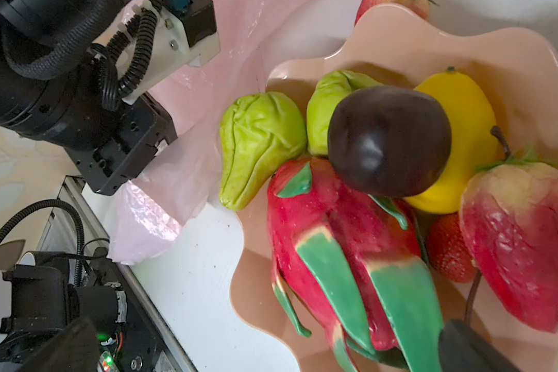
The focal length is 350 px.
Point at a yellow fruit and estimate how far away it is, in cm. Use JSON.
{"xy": [457, 92], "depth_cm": 20.2}
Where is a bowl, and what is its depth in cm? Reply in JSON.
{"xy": [395, 47], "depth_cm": 25.3}
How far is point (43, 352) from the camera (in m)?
0.077
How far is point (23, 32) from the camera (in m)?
0.165
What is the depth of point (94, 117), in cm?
23.8
